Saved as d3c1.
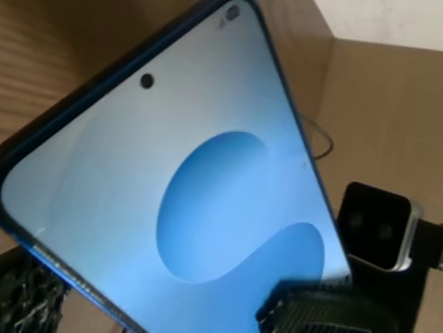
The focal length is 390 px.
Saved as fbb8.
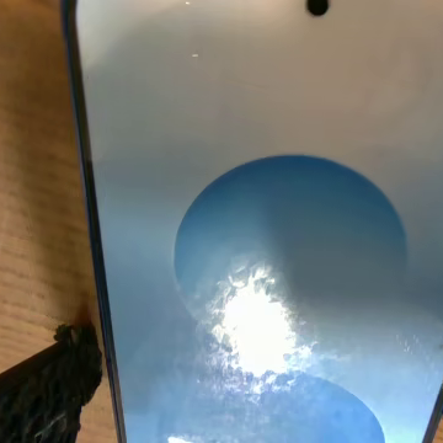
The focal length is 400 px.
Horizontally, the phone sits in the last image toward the right.
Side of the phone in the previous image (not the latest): left.
